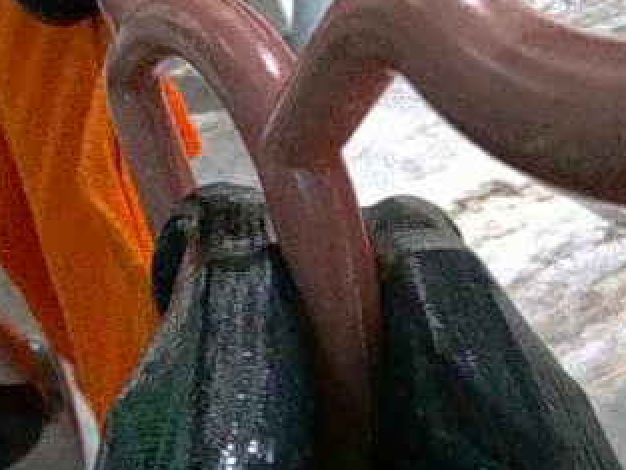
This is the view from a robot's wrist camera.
Prompt: What depth does the camera see the point at (9, 379) at, in inches?
Response: 17.3 in

Prompt: The point at (615, 289) or the point at (365, 267), farther from camera?
Response: The point at (615, 289)

Prompt: Need depth of the point at (247, 325) from the camera. I need it in inches.
Response: 2.5 in

Prompt: The point at (449, 307) is how far from the camera, in inches?
Response: 2.6 in

